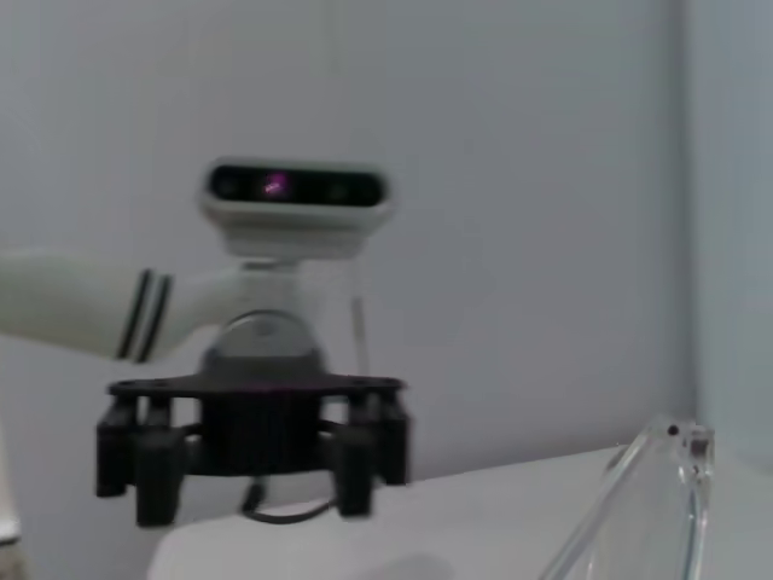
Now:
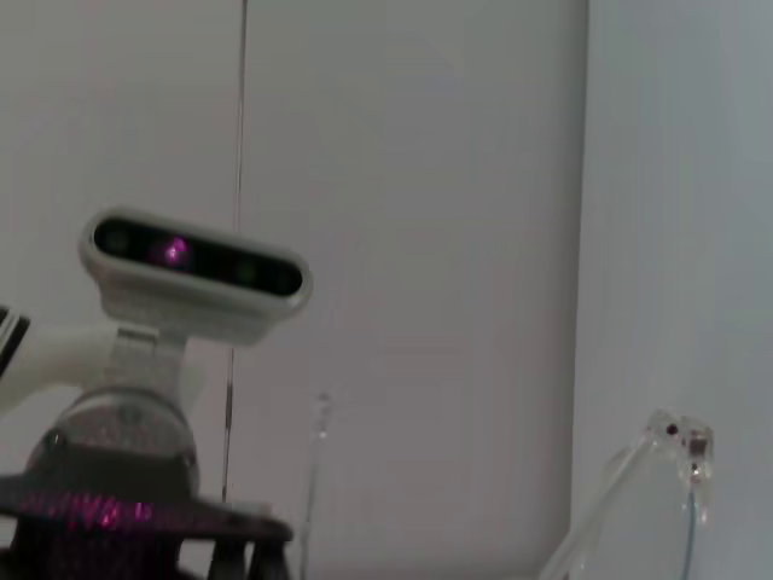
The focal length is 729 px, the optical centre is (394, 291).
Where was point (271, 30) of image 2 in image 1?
out of view
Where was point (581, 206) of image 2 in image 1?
[696, 44]
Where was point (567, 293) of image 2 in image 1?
[690, 140]
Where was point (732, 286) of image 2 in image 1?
out of view
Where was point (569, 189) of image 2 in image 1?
[680, 29]
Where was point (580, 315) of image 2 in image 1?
[707, 162]
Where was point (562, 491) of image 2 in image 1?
[706, 339]
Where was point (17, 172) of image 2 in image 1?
[145, 120]
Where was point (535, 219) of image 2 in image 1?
[647, 68]
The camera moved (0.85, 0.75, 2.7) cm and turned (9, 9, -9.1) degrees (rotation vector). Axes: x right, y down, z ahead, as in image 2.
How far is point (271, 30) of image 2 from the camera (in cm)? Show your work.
Match in image 1: out of view, so can't triangulate
Depth by eye ≈ 71.9 cm
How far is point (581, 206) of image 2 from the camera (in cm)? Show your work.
Match in image 1: (696, 44)
Lens distortion: small
With the camera's turn undone = (696, 44) rotated by (-9, -9, 9.1) degrees = (585, 212)
Shift in y = 212 − 206 = 6 px, too small to triangulate
Depth by eye ≈ 80.7 cm
